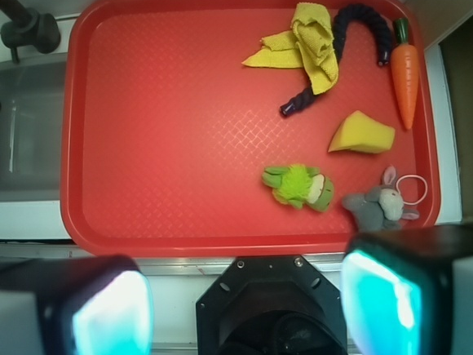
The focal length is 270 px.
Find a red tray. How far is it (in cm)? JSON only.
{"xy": [163, 125], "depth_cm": 30.0}
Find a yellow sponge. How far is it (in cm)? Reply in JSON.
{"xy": [363, 133], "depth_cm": 28.1}
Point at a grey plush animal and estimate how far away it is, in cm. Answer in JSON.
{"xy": [378, 204], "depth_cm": 27.3}
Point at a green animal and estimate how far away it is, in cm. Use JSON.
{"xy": [298, 186], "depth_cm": 27.1}
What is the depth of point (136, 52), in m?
0.305
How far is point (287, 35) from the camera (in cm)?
30.3
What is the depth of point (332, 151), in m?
0.294
